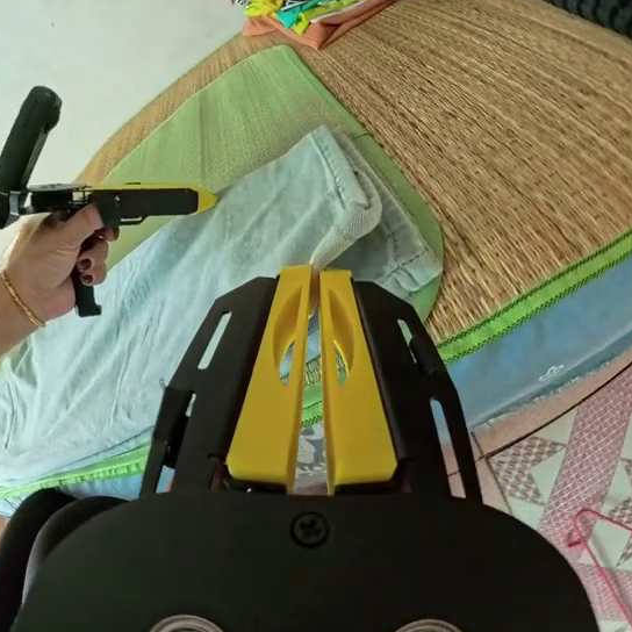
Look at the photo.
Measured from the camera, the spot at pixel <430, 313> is 0.246 metres away.
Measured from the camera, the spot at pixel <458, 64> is 0.329 metres away.
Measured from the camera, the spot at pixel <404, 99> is 0.349 metres away.
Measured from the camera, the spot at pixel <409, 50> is 0.386 metres away.
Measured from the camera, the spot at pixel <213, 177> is 0.496 metres away.
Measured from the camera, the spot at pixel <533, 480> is 0.651 metres away.
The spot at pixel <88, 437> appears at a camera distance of 0.378 metres.
